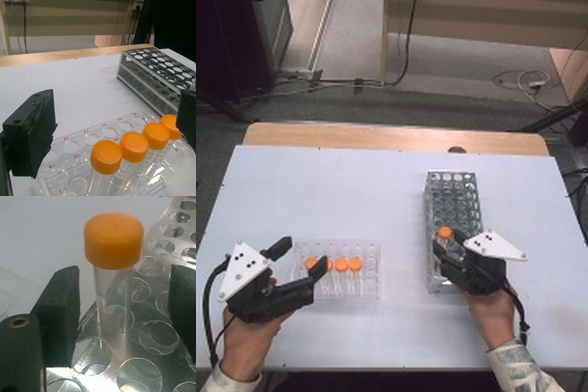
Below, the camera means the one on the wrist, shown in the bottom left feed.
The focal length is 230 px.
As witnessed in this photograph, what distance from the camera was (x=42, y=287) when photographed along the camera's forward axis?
0.772 ft

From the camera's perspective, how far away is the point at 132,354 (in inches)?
4.11

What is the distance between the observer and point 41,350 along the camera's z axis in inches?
2.43

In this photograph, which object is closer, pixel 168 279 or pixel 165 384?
pixel 165 384

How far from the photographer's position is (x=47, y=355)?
8.1cm

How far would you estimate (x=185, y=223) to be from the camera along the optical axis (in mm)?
176

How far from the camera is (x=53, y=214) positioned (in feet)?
1.093

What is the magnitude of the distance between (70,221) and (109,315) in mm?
249

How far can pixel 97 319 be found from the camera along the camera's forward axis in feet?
0.386

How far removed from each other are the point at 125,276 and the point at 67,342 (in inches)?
1.25

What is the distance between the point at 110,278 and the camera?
85 mm

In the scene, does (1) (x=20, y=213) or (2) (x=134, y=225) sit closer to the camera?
(2) (x=134, y=225)

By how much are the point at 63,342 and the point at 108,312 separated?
0.094 feet

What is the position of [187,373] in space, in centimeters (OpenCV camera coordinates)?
(3.9, 3.5, 9.7)

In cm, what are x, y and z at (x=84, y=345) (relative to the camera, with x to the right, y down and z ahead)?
(-0.6, 2.5, 10.9)

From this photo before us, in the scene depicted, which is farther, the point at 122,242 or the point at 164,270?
the point at 164,270

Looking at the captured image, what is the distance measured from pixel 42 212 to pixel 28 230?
0.051 meters

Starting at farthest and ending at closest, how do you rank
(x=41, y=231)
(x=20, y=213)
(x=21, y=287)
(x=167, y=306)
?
1. (x=20, y=213)
2. (x=41, y=231)
3. (x=21, y=287)
4. (x=167, y=306)

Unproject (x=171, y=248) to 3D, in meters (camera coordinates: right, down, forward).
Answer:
(0.052, -0.032, 0.155)

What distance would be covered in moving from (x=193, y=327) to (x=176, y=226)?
0.389ft

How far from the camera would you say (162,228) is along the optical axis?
173 mm

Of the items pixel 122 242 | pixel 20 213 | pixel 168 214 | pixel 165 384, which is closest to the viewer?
pixel 122 242
